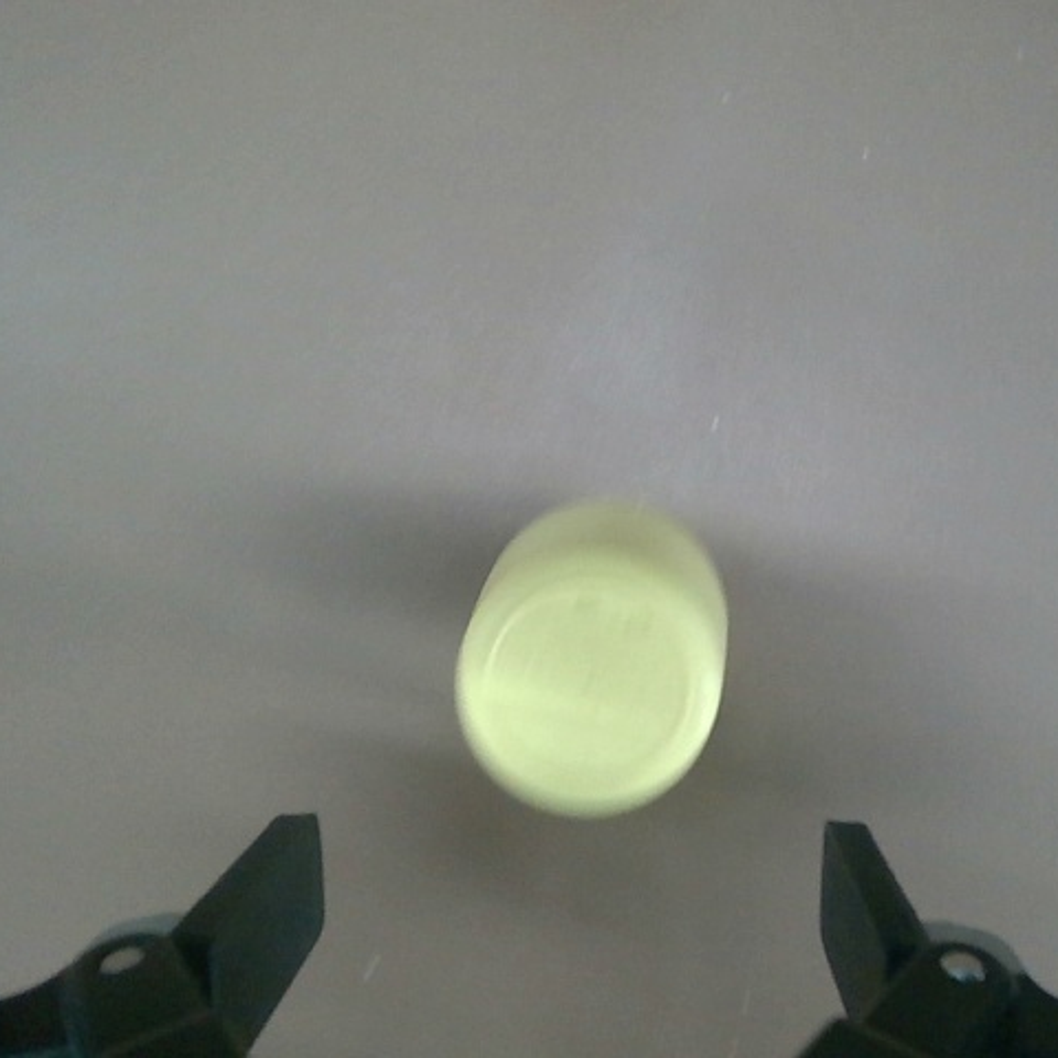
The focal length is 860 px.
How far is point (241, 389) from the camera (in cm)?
26.0
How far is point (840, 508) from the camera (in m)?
0.26
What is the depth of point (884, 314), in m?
0.26
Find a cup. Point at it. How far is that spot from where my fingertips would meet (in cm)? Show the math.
Where the fingertips would meet: pixel (579, 843), depth ≈ 16.4 cm
Cup: pixel (594, 679), depth ≈ 17.5 cm
Forward = object depth − fingertip depth = 17.5 − 16.4 = 1.1 cm
Right of the fingertips ≈ 0.2 cm
Down from the fingertips ≈ -3.0 cm
Distance = √(forward² + right² + down²) = √(1.1² + 0.2² + (-3.0)²) = 3.2 cm
